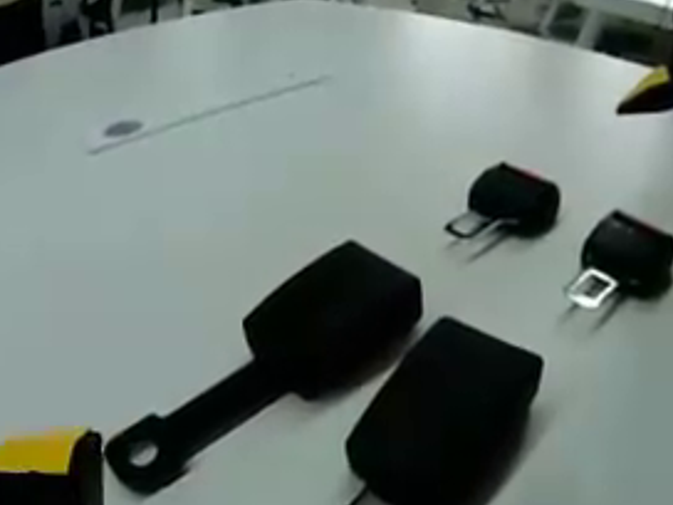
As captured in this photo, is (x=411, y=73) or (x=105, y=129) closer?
(x=105, y=129)

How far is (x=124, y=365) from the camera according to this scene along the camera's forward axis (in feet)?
0.757

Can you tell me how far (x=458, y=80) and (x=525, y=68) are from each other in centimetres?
11.8

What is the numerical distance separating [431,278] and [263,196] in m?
0.136

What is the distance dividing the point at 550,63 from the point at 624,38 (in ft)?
5.811

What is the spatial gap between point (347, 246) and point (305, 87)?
34.1cm

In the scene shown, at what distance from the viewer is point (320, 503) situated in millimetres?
176

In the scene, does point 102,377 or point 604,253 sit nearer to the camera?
point 102,377

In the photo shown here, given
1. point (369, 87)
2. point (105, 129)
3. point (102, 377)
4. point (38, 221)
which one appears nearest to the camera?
point (102, 377)

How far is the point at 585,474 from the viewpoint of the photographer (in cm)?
17.4

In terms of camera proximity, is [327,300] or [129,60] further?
[129,60]

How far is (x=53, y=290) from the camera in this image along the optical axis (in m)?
0.273

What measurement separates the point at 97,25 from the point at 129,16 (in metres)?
0.161

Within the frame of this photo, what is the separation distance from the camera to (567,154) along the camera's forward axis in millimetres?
394

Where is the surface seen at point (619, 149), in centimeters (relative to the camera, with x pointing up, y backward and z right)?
(8.5, -40.1, 24.6)

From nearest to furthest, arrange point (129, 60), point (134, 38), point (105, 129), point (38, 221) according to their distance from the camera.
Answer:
point (38, 221)
point (105, 129)
point (129, 60)
point (134, 38)

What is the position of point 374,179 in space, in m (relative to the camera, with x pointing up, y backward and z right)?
(0.052, -0.369, 0.027)

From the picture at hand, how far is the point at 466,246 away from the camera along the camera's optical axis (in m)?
0.299

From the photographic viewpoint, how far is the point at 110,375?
8.86 inches

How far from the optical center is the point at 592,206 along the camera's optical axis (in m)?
0.329

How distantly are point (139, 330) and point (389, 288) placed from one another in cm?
12.7

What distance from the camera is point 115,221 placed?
0.331 meters

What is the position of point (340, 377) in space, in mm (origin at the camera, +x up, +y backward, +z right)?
(-54, -222, 1)
